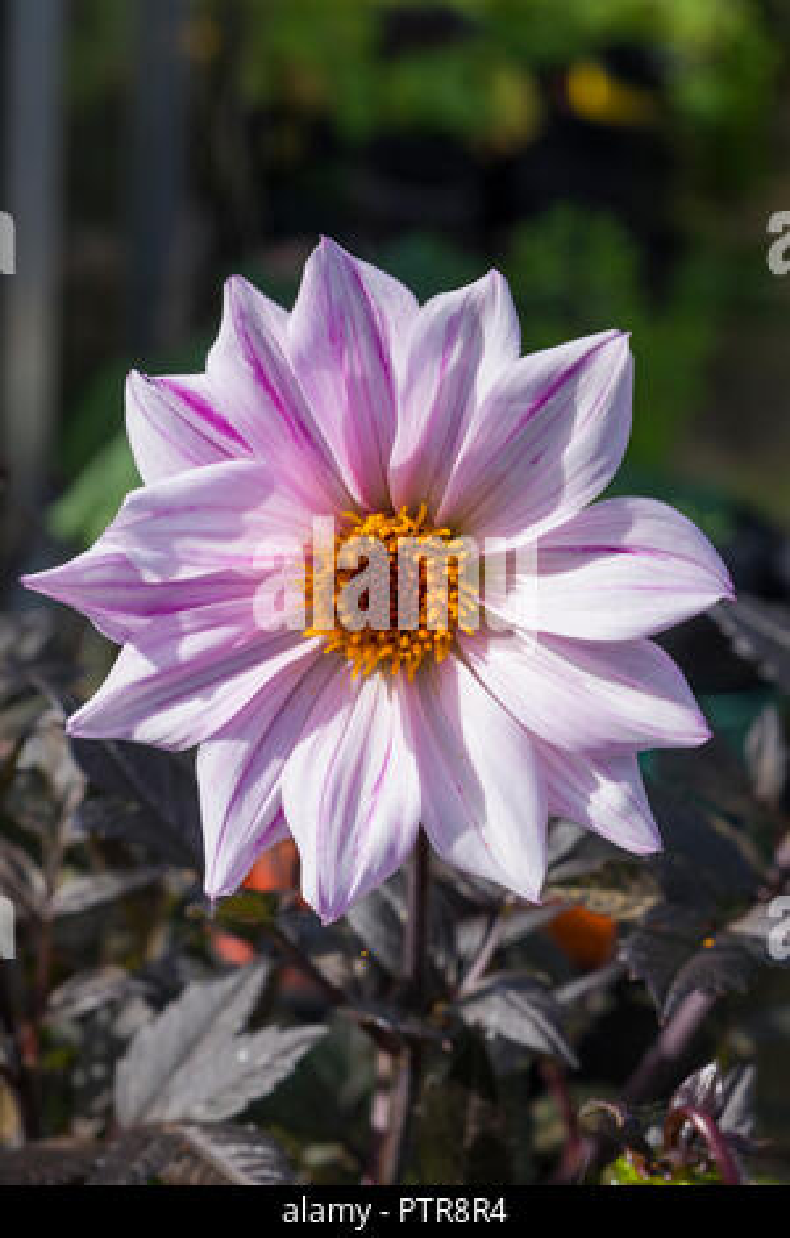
Determine whether the dahlia flower is narrower than 5 cm.
Answer: No
Depth reading at the dahlia flower? Use a full sentence.
Answer: The picture puts the dahlia flower at a depth of 35 cm.
So how long's the pink and white petal at (351,364)? Use a full sentence.
Answer: The overall length of the pink and white petal at (351,364) works out to 4 cm.
Please check if the yellow disc floret's width goes beyond 6 cm.
Answer: No
Please estimate how far the plant stalk at (414,1002) lies from the pink and white petal at (351,364). Use a full sentence.
Answer: Measured point to point, the plant stalk at (414,1002) and the pink and white petal at (351,364) are 11 cm apart.
